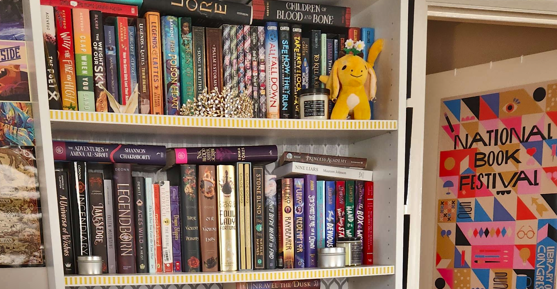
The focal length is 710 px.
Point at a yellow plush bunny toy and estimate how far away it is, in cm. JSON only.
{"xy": [353, 83], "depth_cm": 158.4}
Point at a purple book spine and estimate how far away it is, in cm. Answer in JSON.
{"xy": [109, 152], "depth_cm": 147.6}
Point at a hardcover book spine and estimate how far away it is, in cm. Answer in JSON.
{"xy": [123, 219], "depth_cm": 148.5}
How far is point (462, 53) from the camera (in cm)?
207.6
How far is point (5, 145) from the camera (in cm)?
149.2
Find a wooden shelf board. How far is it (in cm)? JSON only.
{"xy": [220, 126], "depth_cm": 148.7}
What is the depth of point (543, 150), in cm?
183.7
